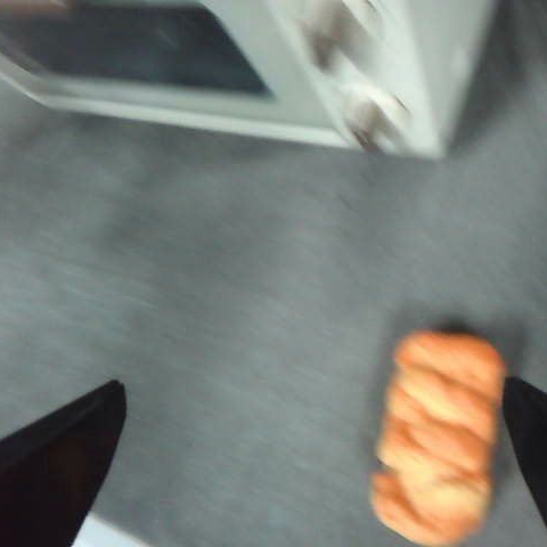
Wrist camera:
What translation, sideways and vertical only, points the jaws at the golden-orange bread @ <432, 492>?
1: right 5.8 cm, down 12.3 cm 2: left 5.8 cm, up 12.3 cm 3: left 5.8 cm, down 12.3 cm 4: right 5.8 cm, up 12.3 cm
Answer: 1
Is the golden-orange bread @ <432, 492> beyond where the jaws end up after a 4.8 cm advance along their pointing direction?
1: No 2: Yes
Answer: 2
